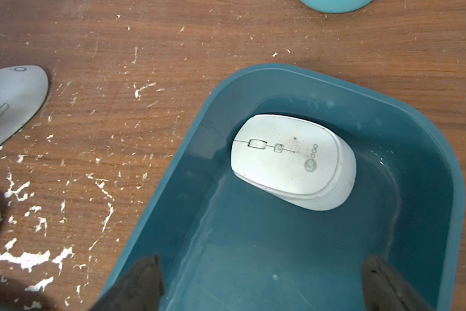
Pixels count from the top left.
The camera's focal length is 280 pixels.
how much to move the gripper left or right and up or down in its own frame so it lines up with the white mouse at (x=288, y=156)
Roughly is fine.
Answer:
1 in to the right; 1 in down
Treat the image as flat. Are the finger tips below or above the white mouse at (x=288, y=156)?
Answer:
below
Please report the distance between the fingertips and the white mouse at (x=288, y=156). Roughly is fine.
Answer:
4 in
